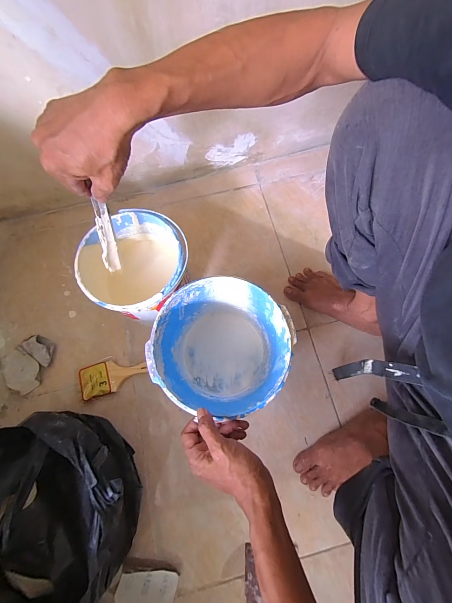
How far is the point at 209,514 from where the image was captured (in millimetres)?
497

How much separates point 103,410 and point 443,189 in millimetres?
641

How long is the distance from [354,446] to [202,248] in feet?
1.710

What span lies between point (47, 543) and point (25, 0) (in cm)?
71.7

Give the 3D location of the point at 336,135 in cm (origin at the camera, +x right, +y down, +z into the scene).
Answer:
(11.9, -17.9, 27.8)

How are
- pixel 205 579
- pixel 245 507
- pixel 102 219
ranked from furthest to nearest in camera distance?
pixel 205 579, pixel 102 219, pixel 245 507

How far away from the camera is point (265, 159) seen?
2.268 ft

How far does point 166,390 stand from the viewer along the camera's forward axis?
372mm

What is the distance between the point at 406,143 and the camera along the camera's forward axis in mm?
228

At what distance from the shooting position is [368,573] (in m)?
0.239

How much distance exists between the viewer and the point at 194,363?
0.567 m

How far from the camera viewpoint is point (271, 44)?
0.254 meters

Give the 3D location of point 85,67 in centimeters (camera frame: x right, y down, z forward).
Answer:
(-22.2, -37.1, 41.0)

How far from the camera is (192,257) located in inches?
24.77

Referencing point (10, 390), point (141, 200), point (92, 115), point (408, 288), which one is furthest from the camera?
point (141, 200)

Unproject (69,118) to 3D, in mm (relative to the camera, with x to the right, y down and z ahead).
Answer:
(-149, -175, 249)

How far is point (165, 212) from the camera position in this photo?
66.6 centimetres

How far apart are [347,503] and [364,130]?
1.469 feet

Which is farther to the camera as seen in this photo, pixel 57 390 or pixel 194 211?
pixel 194 211

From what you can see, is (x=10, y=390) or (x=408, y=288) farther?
(x=10, y=390)

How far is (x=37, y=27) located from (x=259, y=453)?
770mm

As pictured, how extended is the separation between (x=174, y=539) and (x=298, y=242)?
66.5cm
